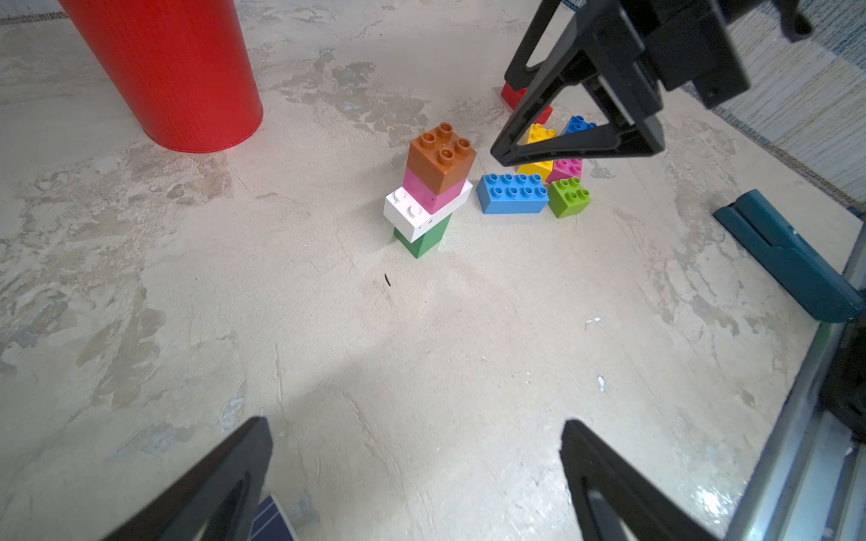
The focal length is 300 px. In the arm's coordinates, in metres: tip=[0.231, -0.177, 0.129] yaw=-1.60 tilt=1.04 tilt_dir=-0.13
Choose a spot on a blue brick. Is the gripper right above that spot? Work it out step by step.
Blue brick: at (511, 193)
Where the gripper would land: (392, 450)
Gap right in the picture ≈ 0.101 m
Gap up in the picture ≈ 0.198 m
Picture right, in the arm's axes = (cos(yaw), sin(yaw)) = (cos(-1.60), sin(-1.60)) = (-0.029, -1.000)
Picture up, in the arm's axes = (-sin(yaw), cos(yaw)) = (1.000, -0.029)
Move = gap right × picture right + gap up × picture up = 0.101 × (-0.029, -1.000) + 0.198 × (1.000, -0.029) = (0.195, -0.107) m
New position = tip + move = (0.231, -0.177) + (0.195, -0.107) = (0.426, -0.284) m
Length of the move = √(0.195² + (-0.107)²) = 0.222 m
Lined up (within 0.02 m)? 0.222 ≥ 0.02, so no
